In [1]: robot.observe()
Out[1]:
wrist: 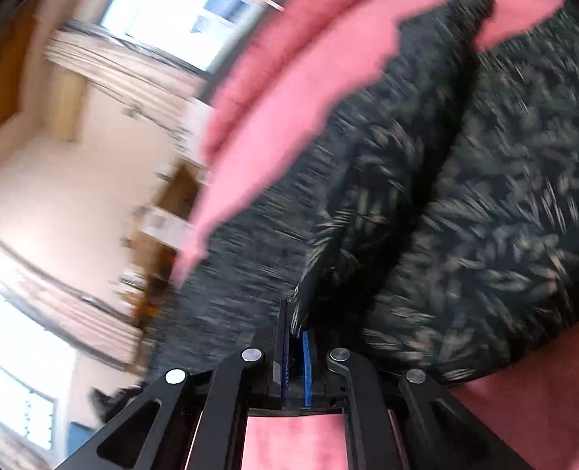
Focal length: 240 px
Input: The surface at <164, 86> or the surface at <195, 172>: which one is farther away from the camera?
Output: the surface at <195, 172>
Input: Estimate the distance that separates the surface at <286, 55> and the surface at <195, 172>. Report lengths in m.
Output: approx. 1.62 m
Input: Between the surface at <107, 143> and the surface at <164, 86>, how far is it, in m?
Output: approx. 0.91 m
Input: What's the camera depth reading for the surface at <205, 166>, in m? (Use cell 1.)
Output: approx. 1.18 m
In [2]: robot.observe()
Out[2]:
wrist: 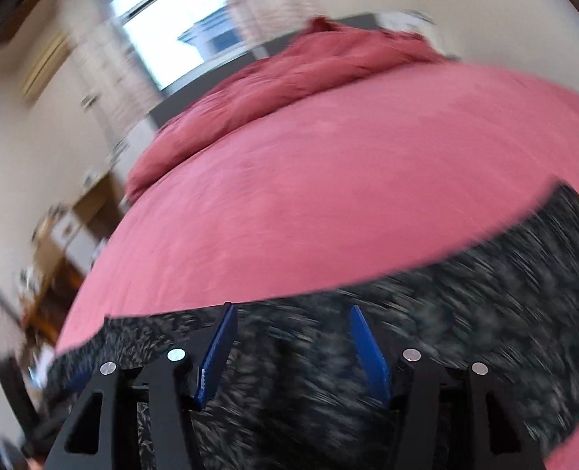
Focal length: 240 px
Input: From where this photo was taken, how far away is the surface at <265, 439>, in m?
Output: approx. 0.10 m
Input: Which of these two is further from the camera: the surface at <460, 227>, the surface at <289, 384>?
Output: the surface at <460, 227>
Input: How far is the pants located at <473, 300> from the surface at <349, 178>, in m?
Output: approx. 0.21 m
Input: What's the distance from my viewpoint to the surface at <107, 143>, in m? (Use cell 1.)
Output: approx. 1.81 m
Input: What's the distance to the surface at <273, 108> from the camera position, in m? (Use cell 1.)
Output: approx. 0.57 m
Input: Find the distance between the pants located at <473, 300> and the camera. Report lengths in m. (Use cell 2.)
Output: approx. 0.11 m
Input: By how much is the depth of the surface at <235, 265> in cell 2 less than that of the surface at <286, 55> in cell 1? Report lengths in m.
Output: 0.54 m
